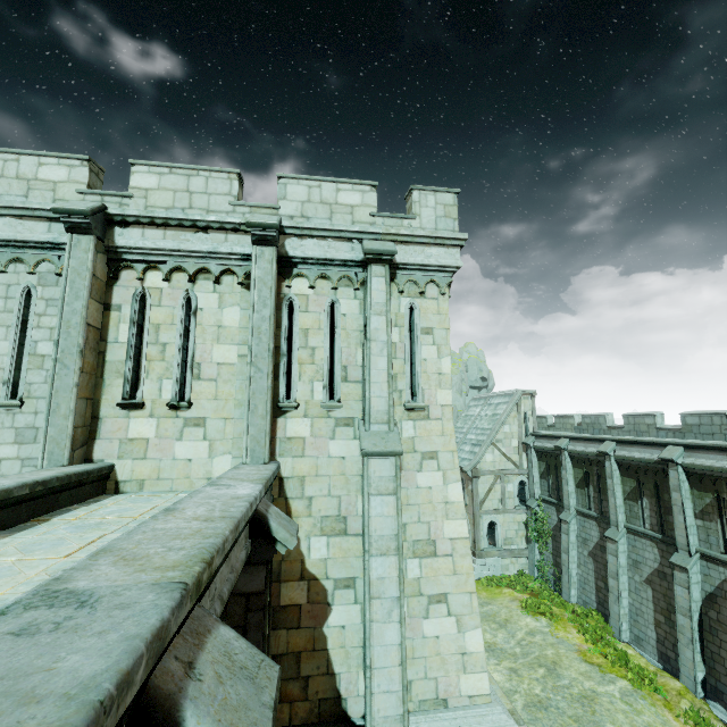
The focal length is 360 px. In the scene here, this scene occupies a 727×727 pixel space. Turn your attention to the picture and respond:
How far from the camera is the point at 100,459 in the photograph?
289 inches

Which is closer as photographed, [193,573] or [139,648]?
[139,648]

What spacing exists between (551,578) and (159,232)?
29333 millimetres

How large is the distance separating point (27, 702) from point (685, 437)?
87.1 feet

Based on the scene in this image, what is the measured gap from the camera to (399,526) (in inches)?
289

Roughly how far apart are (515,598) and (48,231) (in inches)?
1102

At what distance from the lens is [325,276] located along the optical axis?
28.1 ft

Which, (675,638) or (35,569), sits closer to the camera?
(35,569)

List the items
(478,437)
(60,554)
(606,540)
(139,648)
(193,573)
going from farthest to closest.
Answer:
1. (478,437)
2. (606,540)
3. (60,554)
4. (193,573)
5. (139,648)

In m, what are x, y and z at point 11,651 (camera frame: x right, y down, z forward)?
(-1.35, 1.11, 1.40)

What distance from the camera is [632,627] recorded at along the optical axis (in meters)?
18.3

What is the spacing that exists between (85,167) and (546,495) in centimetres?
2956

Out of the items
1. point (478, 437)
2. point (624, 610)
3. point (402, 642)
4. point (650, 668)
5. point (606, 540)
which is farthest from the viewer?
point (478, 437)

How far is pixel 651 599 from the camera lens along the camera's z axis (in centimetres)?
1747

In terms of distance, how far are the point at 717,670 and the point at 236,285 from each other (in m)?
22.9

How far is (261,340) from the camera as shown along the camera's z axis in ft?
25.0

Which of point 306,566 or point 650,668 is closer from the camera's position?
point 306,566

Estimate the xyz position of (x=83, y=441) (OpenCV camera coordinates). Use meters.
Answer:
(-5.58, 1.55, 7.25)

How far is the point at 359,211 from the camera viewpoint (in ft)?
28.7

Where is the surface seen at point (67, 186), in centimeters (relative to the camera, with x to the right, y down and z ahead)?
(-641, -383, 788)

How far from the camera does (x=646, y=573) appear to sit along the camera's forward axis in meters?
17.8

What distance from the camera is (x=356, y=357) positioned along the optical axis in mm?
8438

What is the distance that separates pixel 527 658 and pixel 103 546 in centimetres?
2136
